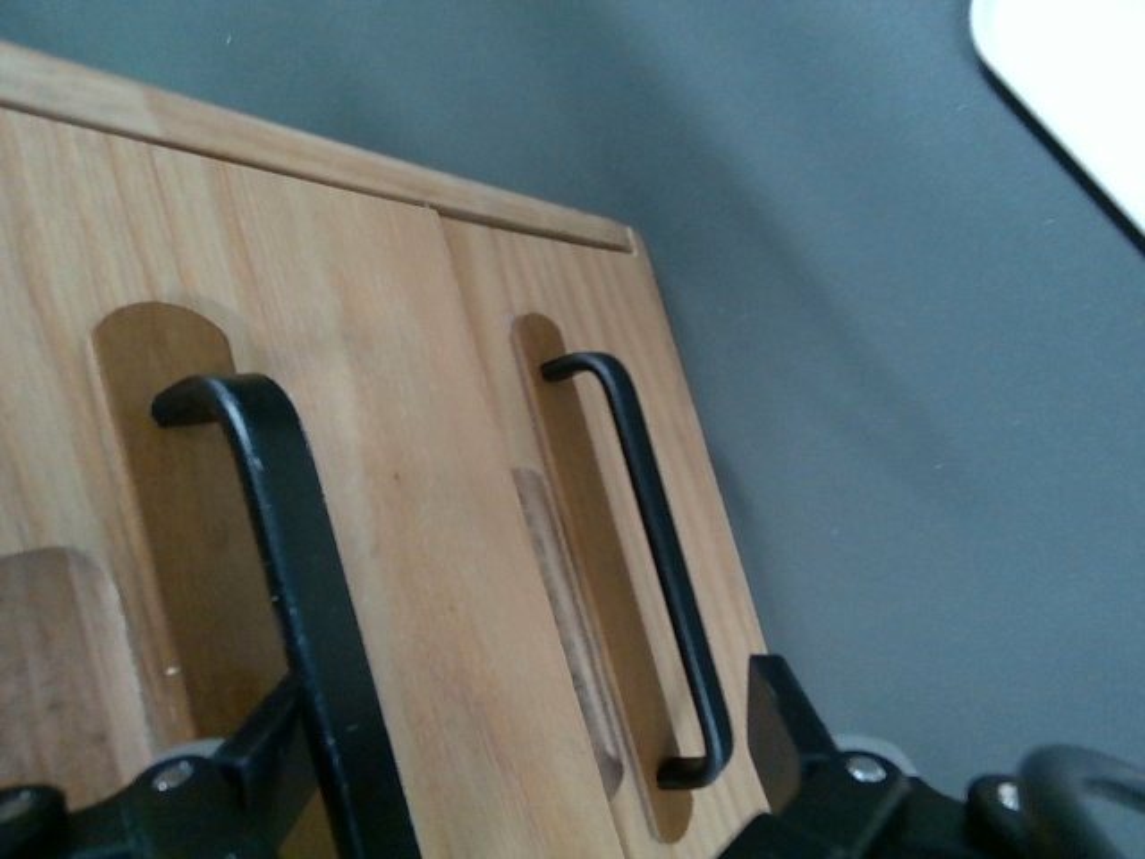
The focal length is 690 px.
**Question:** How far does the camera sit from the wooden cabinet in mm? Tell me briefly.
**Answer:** Roughly 218 mm from the viewpoint.

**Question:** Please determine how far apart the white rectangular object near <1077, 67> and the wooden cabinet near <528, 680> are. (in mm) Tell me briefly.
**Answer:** 314 mm

